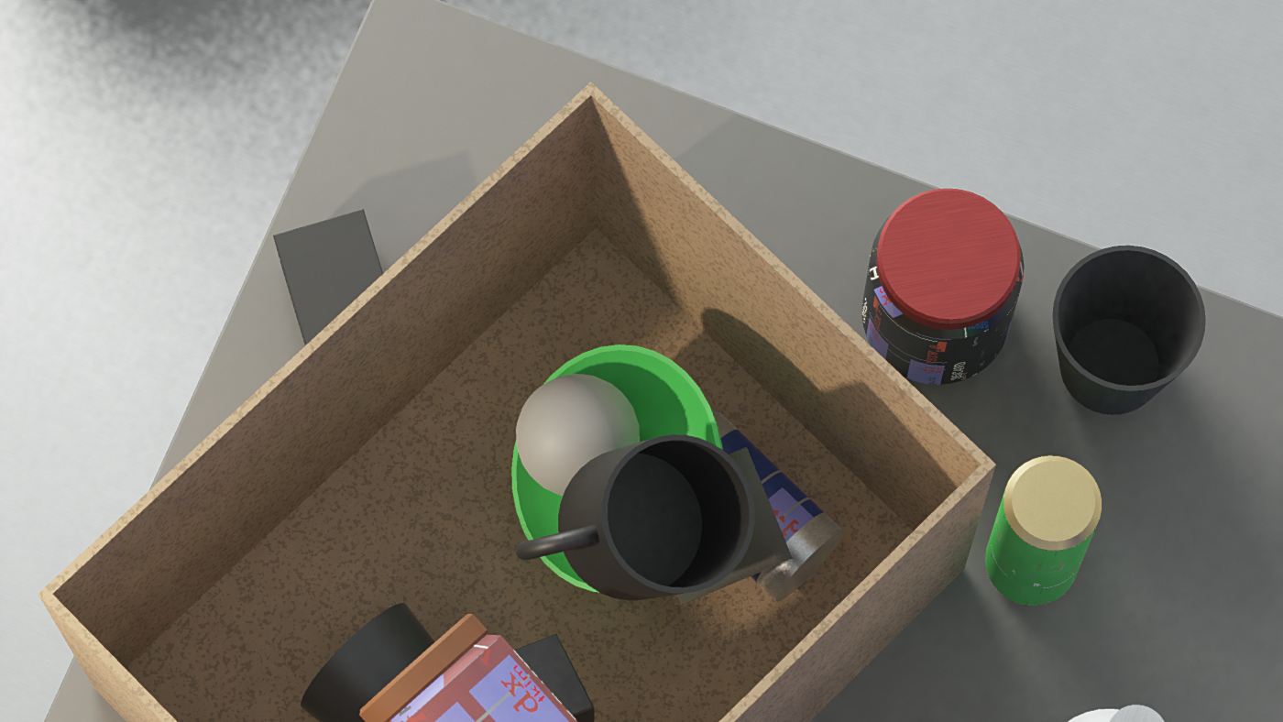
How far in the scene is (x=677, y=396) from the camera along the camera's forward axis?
7.381ft

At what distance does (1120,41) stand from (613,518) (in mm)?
1326

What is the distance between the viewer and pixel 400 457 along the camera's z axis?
2.330 m

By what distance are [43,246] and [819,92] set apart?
0.657m

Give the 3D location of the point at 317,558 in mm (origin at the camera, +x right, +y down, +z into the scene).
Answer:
(-185, 113, 2312)

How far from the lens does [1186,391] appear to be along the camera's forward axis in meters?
2.344

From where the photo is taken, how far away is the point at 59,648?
3.244 metres

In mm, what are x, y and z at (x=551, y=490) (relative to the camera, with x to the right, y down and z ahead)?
(-50, 72, 2243)

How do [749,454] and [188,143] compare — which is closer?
[749,454]

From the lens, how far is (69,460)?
329.0 centimetres

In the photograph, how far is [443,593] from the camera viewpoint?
230.6cm

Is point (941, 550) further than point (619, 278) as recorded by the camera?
No

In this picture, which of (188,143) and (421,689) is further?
(188,143)

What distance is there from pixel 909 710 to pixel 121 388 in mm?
1184

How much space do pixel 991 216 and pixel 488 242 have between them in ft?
0.923

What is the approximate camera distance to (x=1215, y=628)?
2.302m

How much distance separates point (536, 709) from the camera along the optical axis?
2.088 meters
